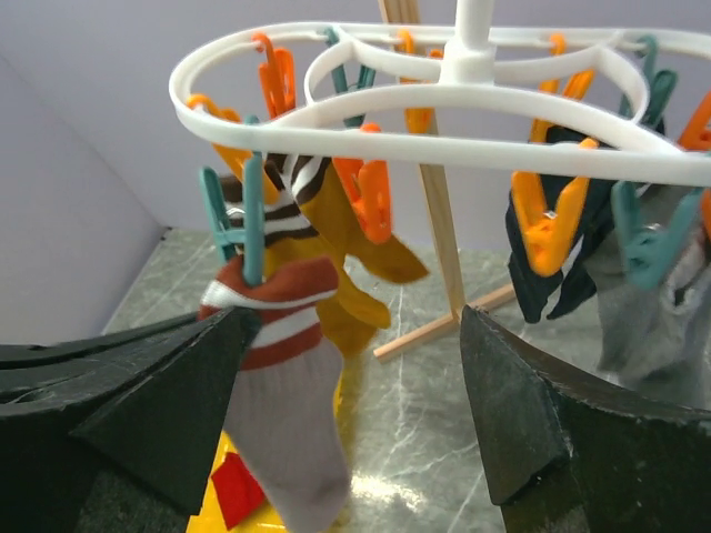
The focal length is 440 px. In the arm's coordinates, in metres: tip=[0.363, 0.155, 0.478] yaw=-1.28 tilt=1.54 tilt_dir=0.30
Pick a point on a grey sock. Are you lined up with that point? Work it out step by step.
Grey sock: at (280, 424)
Where the gripper would land if lowered straight down: (468, 519)
Gap right in the picture ≈ -0.057 m
Gap up in the picture ≈ -0.009 m (measured in the arm's xy plane; from this camera angle, the point appears above the landing spot)
Picture right, in the arm's axes = (cos(yaw), sin(yaw)) = (cos(-1.28), sin(-1.28)) = (0.287, -0.958)
Picture up, in the arm's axes = (-sin(yaw), cos(yaw)) = (0.958, 0.287)
Move = gap right × picture right + gap up × picture up = -0.057 × (0.287, -0.958) + (-0.009) × (0.958, 0.287) = (-0.025, 0.052) m
New position = tip + move = (0.363, 0.155) + (-0.025, 0.052) = (0.338, 0.207) m
Distance to move = √((-0.025)² + 0.052²) = 0.058 m
Lined up (within 0.02 m)? 0.058 ≥ 0.02, so no
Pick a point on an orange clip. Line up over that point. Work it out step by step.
Orange clip: at (282, 97)
Where the gripper would land if lowered straight down: (468, 519)
Gap right in the picture ≈ -0.050 m
Gap up in the picture ≈ 0.168 m
Picture right, in the arm's axes = (cos(yaw), sin(yaw)) = (cos(-1.28), sin(-1.28)) = (0.287, -0.958)
Picture up, in the arm's axes = (-sin(yaw), cos(yaw)) = (0.958, 0.287)
Move = gap right × picture right + gap up × picture up = -0.050 × (0.287, -0.958) + 0.168 × (0.958, 0.287) = (0.147, 0.096) m
New position = tip + move = (0.363, 0.155) + (0.147, 0.096) = (0.510, 0.251) m
Distance to move = √(0.147² + 0.096²) = 0.176 m
Already lined up (within 0.02 m)? 0.176 ≥ 0.02, so no
